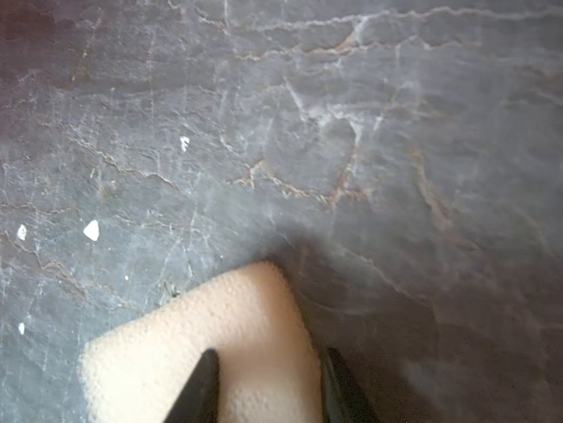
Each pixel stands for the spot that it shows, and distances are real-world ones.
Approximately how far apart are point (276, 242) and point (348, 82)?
57mm

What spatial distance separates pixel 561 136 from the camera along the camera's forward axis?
88mm

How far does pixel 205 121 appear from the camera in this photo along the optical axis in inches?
4.84

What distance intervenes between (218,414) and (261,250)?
1.87 inches

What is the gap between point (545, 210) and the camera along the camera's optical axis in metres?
0.089

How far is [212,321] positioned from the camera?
0.093 metres

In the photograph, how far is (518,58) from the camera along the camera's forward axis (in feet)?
0.299

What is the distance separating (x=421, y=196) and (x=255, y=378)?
6.8cm

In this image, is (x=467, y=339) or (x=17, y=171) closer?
(x=467, y=339)

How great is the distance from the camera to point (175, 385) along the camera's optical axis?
0.308ft

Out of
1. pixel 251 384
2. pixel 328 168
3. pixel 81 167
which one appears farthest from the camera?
pixel 81 167

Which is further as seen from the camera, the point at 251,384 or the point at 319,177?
the point at 319,177

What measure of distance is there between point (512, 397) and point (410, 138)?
0.071 meters

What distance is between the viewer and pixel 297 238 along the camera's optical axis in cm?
11.1

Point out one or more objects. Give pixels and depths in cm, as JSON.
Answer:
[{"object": "cream sponge", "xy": [162, 345], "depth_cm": 9.7}]

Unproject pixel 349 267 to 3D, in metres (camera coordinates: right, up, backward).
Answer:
(0.022, -0.016, -0.105)

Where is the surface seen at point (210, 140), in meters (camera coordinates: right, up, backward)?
(-0.028, 0.026, -0.122)

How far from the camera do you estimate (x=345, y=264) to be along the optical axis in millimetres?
106
